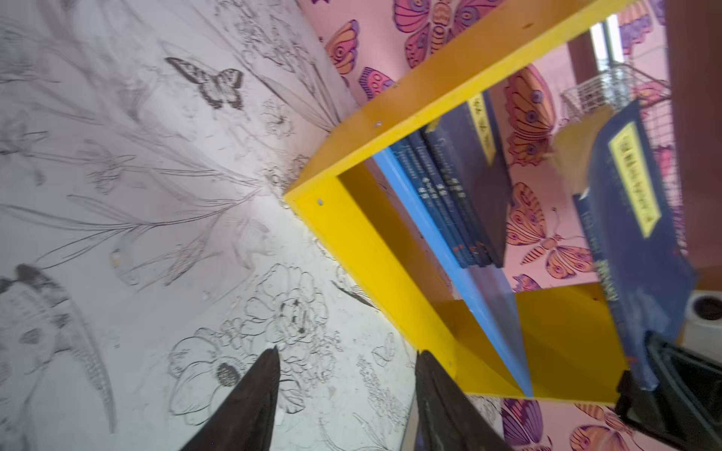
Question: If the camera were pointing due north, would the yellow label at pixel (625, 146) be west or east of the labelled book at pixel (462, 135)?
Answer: east

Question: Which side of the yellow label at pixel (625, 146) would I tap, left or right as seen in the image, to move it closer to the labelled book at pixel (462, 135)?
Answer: right

